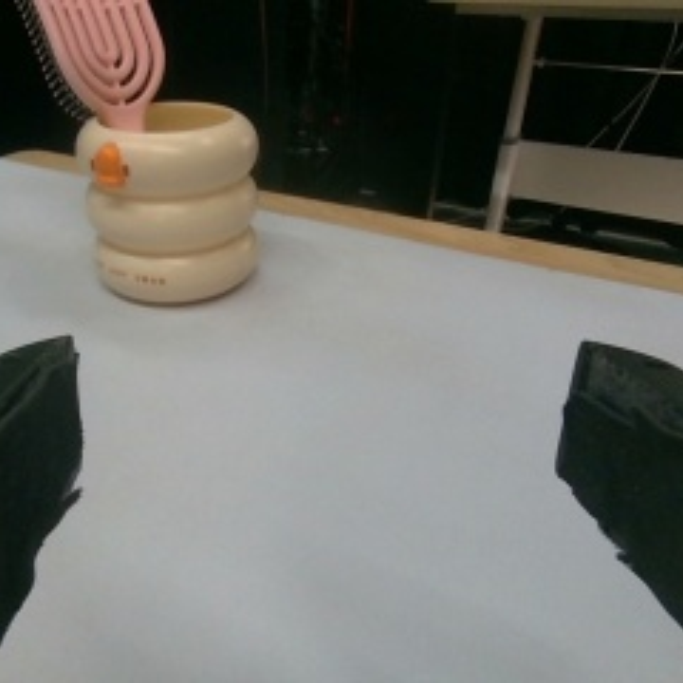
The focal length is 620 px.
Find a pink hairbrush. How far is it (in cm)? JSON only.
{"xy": [101, 52], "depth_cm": 31.0}
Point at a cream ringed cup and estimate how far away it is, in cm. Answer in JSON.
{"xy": [172, 200], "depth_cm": 32.8}
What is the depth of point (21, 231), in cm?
46.6
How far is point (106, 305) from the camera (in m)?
0.365
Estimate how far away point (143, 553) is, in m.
0.215
